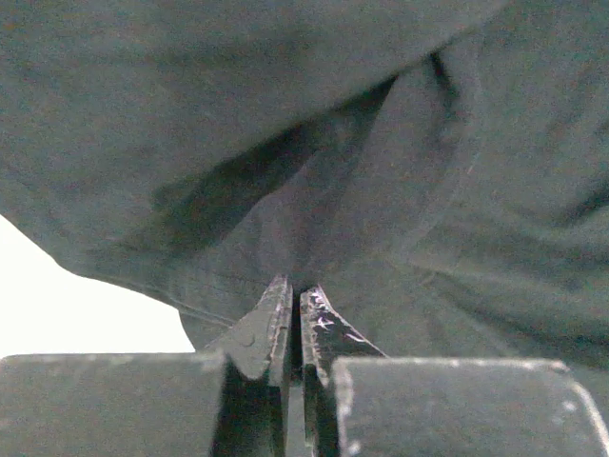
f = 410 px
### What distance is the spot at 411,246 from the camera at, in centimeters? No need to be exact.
I'd say 22 cm.

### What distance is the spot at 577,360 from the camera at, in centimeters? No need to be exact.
I'd say 23 cm.

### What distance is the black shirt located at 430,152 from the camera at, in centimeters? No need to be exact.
I'd say 21 cm.

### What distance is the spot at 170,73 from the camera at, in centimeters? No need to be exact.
I'd say 21 cm.

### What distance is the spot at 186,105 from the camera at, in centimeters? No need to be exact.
I'd say 21 cm.

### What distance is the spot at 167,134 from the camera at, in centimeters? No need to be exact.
I'd say 21 cm.

